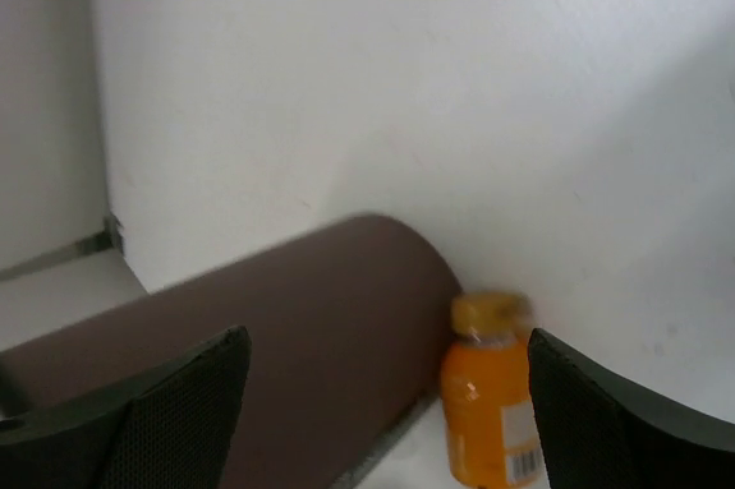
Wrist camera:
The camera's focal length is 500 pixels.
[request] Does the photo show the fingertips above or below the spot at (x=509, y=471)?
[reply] above
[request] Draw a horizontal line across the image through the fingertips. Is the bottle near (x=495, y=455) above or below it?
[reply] below
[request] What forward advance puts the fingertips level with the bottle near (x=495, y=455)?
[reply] about 2.9 cm
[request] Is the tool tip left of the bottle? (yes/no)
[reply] yes
